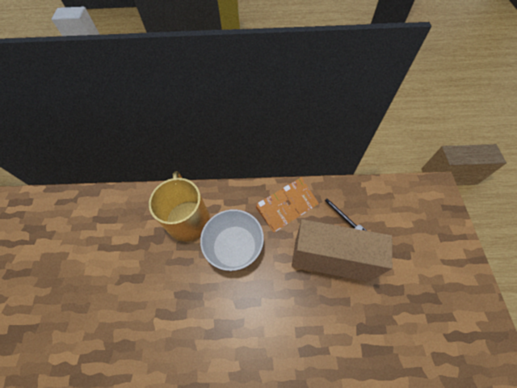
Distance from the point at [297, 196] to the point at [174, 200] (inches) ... 10.0
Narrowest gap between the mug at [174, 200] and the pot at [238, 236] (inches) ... 0.5
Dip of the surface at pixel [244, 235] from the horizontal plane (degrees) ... 1
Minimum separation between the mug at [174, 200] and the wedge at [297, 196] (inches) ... 3.9
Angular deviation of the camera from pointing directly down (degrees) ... 28
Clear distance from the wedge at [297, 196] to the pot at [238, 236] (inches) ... 1.3
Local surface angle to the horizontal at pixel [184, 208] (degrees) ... 0
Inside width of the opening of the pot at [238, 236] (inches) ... 4.3
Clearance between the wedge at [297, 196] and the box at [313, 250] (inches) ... 1.5
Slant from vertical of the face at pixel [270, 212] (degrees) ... 72
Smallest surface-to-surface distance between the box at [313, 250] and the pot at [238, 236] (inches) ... 2.3
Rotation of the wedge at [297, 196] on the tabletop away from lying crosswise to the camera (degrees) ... 33
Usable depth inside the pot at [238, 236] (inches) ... 1.8
